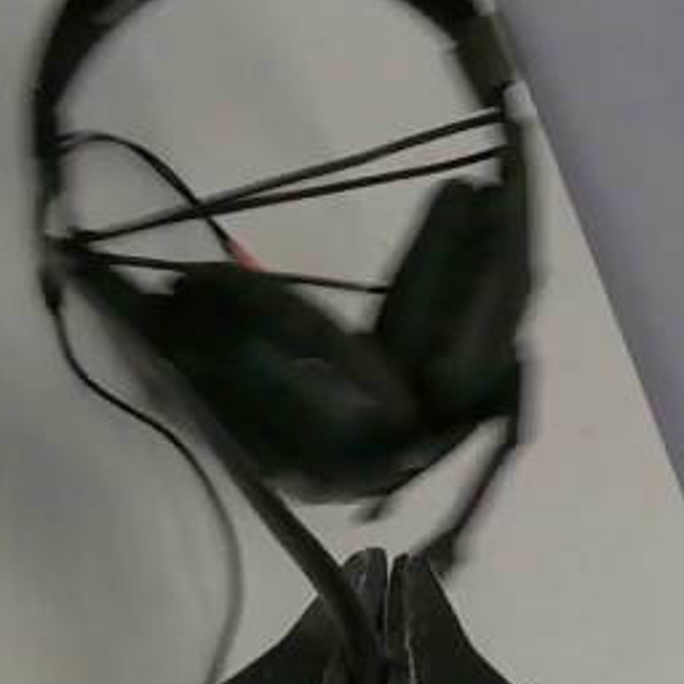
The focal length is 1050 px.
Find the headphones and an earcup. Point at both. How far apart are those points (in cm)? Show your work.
Headphones: at (332, 410), depth ≈ 31.5 cm
Earcup: at (450, 316), depth ≈ 32.7 cm
Offset in the image plane ≈ 4.6 cm
Depth offset = 32.7 - 31.5 = 1.2 cm
Distance = √(offset in the image plane² + depth offset²) = √(4.6² + 1.2²) = 4.8 cm
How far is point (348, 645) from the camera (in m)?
0.106
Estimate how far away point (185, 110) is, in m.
0.537
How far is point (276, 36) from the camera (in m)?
0.584
